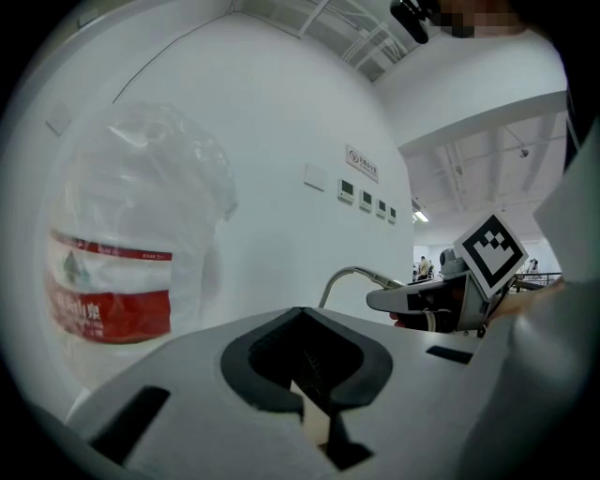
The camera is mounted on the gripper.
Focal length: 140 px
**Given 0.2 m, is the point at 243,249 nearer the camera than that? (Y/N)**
N

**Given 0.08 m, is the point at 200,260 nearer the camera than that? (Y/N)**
N

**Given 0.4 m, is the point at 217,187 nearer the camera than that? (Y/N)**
Y

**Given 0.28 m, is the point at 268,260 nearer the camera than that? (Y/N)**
N

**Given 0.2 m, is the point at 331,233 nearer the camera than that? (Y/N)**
N

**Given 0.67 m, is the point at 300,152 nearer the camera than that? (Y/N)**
Y

